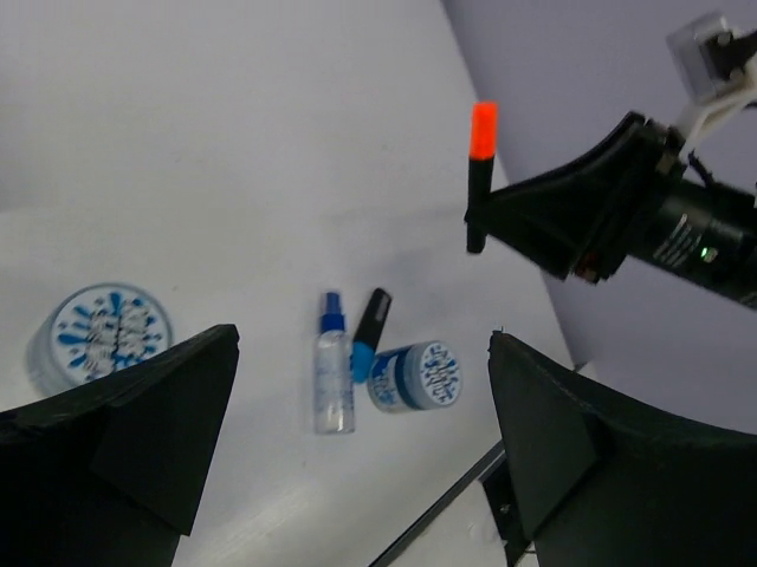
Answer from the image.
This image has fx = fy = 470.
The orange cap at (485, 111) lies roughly 8 inches from the fingertips.
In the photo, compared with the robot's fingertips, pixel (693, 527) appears lower.
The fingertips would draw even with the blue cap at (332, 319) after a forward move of 6 inches.
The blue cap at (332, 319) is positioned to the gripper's left.
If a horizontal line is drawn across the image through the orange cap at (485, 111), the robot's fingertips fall below it.
